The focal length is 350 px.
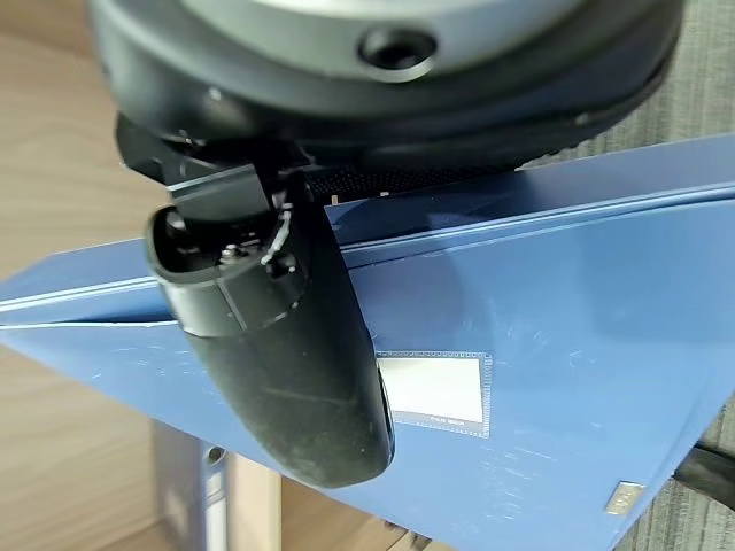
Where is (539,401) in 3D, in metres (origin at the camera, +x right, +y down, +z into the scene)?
(0.062, 0.041, 0.125)

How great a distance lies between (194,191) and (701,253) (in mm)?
110

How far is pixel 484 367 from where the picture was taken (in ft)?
0.388

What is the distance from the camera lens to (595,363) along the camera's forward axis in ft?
0.358

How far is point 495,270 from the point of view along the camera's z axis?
9.0cm

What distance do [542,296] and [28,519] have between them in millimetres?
740

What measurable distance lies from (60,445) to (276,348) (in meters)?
0.665

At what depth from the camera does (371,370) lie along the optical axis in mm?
78

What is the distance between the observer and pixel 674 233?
81 mm

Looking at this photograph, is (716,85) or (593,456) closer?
(593,456)

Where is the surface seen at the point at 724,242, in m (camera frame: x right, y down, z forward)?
(0.084, -0.010, 0.081)

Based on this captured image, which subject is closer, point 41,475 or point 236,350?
point 236,350

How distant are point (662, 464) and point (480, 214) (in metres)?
0.135

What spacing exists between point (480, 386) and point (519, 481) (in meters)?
0.076

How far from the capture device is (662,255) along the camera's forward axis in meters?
0.083

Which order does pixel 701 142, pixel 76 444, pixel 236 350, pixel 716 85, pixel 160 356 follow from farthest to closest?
pixel 76 444 > pixel 716 85 > pixel 160 356 > pixel 701 142 > pixel 236 350

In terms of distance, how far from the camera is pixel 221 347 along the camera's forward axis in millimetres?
62

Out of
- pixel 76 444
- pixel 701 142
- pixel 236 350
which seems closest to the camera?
pixel 236 350

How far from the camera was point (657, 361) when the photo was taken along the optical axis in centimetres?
10.4

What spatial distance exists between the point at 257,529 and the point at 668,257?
459mm

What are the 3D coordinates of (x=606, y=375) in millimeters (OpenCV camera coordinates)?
(77, 29, 111)

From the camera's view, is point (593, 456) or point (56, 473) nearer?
point (593, 456)

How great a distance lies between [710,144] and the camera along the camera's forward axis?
3.52 inches
